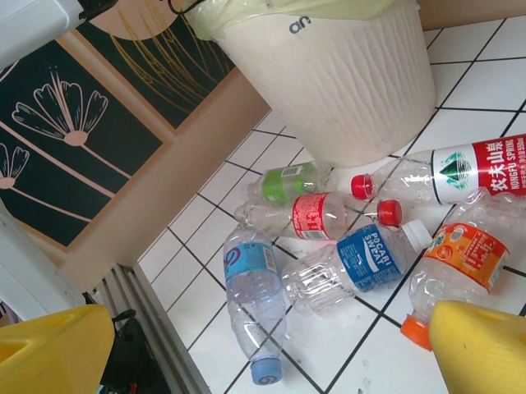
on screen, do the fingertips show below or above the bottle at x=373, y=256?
The fingertips appear below the bottle at x=373, y=256 in the picture.
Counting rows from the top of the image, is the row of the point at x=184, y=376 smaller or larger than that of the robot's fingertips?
The row number is larger for the point at x=184, y=376.
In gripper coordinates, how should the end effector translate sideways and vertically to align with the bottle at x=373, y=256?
Move the gripper 10.6cm right and 11.9cm down.
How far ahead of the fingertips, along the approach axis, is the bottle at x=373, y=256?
19.3cm ahead.
